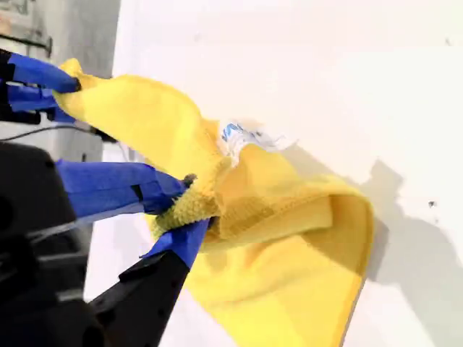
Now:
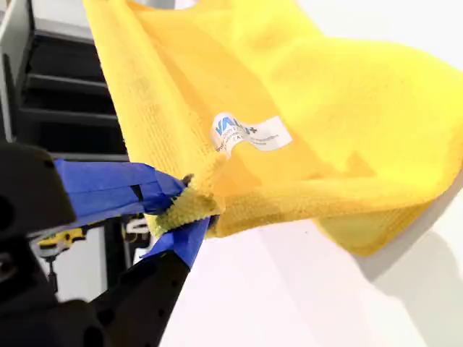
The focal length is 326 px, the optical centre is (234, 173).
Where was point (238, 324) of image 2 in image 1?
out of view
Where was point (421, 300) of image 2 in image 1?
out of view
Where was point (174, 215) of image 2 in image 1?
moved
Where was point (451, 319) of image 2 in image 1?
out of view
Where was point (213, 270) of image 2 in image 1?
out of view
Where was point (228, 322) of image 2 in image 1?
out of view
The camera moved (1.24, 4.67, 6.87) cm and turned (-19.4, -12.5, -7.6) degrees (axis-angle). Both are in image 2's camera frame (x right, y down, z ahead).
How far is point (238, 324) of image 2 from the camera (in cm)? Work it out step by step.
Same point in image 1: out of view, so can't triangulate
Depth by eye ~ 30.8 cm
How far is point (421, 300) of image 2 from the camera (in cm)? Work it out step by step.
Same point in image 1: out of view, so can't triangulate
Depth by eye ~ 15.4 cm
